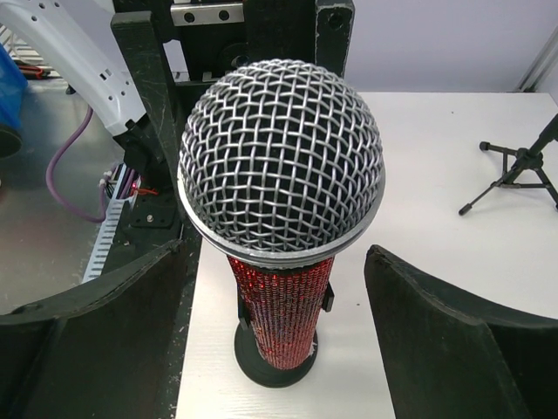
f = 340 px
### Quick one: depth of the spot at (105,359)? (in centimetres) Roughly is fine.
roughly 8 cm

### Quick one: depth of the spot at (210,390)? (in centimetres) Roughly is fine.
roughly 42 cm

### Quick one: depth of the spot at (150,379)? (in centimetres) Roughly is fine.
roughly 11 cm

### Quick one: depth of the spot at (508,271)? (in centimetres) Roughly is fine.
roughly 50 cm

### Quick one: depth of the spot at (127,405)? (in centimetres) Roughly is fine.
roughly 9 cm

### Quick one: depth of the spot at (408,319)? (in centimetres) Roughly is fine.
roughly 10 cm

